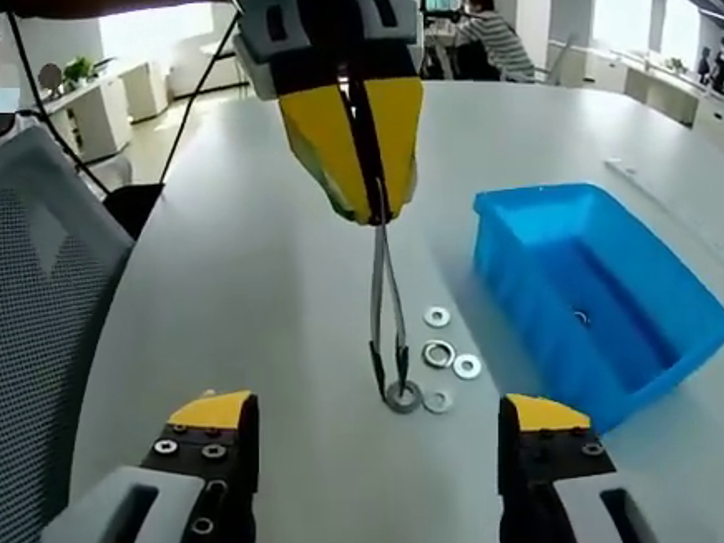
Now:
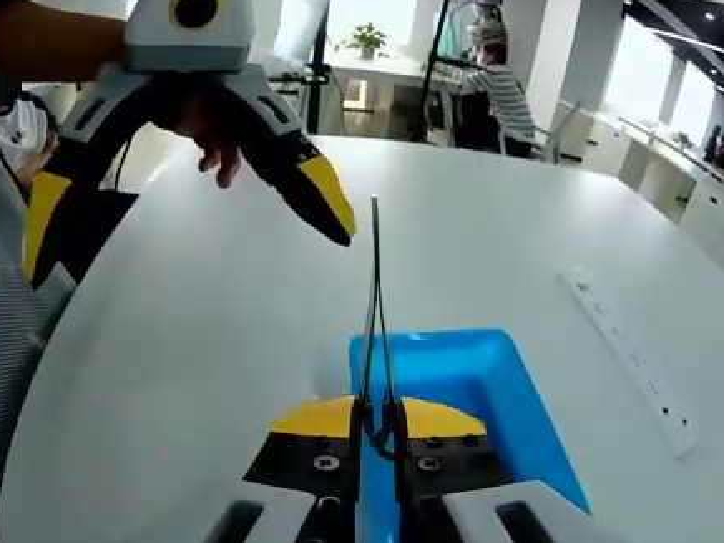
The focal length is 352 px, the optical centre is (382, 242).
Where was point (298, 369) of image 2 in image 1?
[411, 253]
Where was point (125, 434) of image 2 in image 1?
[231, 361]
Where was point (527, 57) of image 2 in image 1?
[510, 3]
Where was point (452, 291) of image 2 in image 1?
[523, 179]
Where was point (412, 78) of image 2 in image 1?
hidden
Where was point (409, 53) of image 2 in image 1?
hidden
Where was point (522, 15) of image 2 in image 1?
out of view
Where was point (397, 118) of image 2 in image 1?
hidden
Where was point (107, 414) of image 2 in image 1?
[202, 347]
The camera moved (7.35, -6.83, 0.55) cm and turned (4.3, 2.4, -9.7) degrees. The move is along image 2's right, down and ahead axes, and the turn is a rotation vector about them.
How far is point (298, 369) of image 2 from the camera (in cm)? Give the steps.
Same point in image 1: (411, 253)
Lens distortion: too large to triangulate
Depth by eye ≈ 25.6 cm
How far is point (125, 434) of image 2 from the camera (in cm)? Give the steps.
Same point in image 1: (231, 361)
Lens distortion: too large to triangulate
Depth by eye ≈ 17.0 cm
